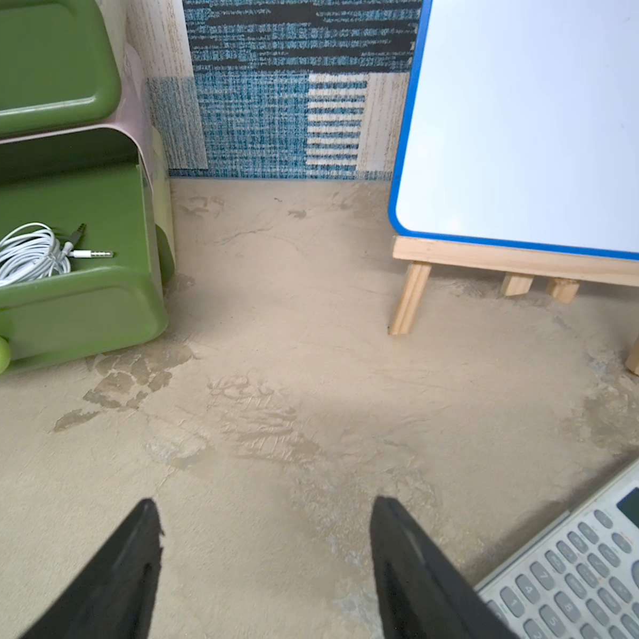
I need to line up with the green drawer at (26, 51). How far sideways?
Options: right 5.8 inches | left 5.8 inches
left 5.8 inches
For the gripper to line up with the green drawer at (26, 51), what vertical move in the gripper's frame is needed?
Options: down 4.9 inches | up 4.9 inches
up 4.9 inches
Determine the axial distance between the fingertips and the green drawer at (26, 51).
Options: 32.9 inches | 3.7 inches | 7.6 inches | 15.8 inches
7.6 inches
